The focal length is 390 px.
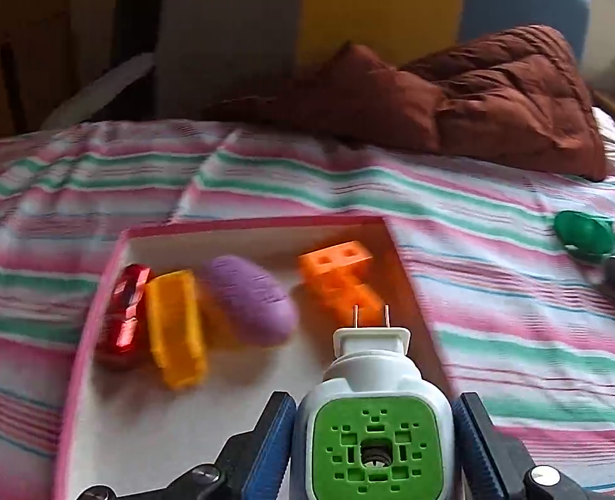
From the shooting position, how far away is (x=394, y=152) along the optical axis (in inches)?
15.85

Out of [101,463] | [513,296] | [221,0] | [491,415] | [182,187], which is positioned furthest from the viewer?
[221,0]

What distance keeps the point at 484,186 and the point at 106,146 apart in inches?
17.35

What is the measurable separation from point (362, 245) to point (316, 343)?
0.081 metres

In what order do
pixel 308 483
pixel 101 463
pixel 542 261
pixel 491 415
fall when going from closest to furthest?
1. pixel 308 483
2. pixel 101 463
3. pixel 491 415
4. pixel 542 261

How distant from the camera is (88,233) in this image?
297mm

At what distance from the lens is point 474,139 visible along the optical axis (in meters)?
0.397

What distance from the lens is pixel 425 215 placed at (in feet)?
1.043

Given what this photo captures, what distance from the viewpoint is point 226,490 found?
2.71 inches

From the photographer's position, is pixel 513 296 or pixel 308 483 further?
pixel 513 296

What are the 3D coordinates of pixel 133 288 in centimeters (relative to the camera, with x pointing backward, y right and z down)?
(-21.5, -10.5, 2.0)

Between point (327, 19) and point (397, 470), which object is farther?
point (327, 19)

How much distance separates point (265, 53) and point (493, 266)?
0.806m

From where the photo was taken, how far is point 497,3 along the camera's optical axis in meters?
0.726

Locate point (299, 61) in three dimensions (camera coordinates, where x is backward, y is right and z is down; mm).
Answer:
(-861, -34, -458)

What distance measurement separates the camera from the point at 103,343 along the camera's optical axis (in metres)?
0.186

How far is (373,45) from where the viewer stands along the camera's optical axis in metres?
0.820

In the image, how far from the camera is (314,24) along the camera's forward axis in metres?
0.812

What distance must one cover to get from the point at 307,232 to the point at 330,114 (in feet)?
0.627

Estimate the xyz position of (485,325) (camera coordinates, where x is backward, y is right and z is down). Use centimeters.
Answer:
(-23.4, 11.8, 4.9)

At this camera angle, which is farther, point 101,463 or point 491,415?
point 491,415

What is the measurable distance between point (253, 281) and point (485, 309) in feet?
0.519

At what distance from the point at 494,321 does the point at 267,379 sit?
6.11 inches
